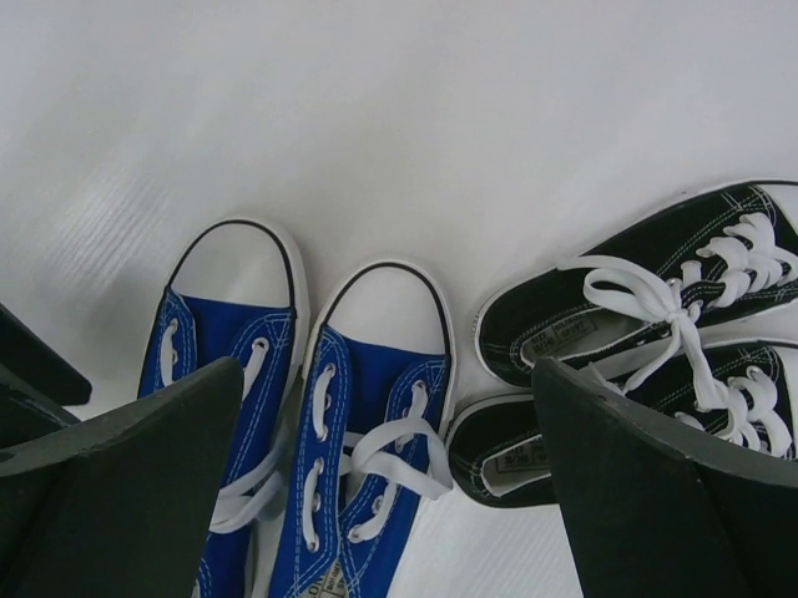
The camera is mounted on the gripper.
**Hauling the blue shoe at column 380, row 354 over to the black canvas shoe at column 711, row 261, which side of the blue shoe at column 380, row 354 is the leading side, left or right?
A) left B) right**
B)

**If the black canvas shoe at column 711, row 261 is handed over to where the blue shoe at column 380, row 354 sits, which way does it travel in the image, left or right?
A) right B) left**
B)

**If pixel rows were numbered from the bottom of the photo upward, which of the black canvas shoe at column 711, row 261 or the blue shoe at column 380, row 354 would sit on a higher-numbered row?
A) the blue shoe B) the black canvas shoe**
B)

